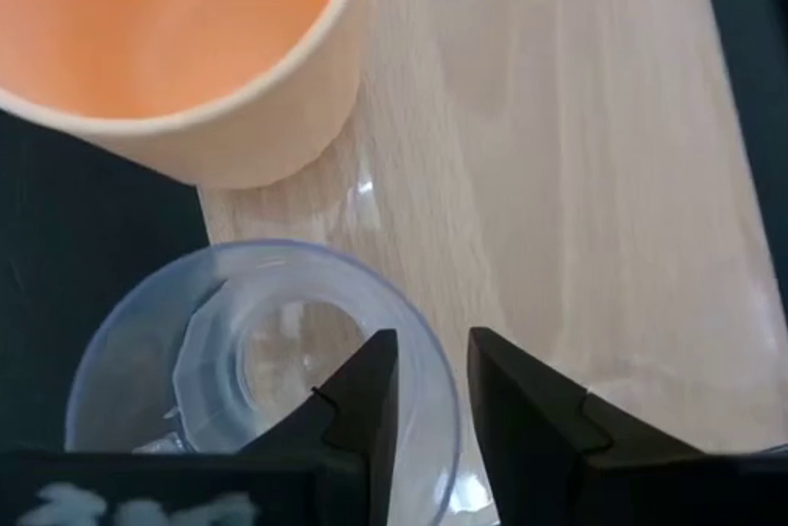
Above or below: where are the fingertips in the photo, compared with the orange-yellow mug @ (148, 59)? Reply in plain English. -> The fingertips appear below the orange-yellow mug @ (148, 59) in the photo.
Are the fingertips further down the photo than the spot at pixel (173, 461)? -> No.
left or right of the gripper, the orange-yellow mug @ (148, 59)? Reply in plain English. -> From the hand's current position, the orange-yellow mug @ (148, 59) is to the left.
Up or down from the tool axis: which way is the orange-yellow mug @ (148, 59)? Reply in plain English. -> For pointing at the orange-yellow mug @ (148, 59), the required vertical shift in the gripper frame is up.
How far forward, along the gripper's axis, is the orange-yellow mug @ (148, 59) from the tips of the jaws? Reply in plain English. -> The along-axis distance from the fingertips to the orange-yellow mug @ (148, 59) works out to 0.082 meters.
